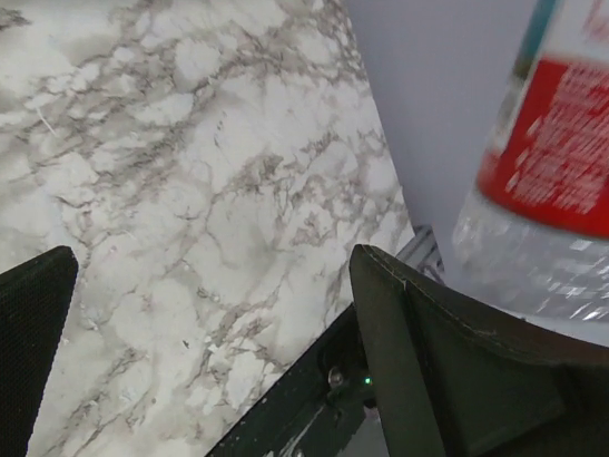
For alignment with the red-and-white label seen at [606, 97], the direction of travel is right.
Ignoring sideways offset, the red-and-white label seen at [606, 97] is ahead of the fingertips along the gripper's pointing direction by 0.031m.
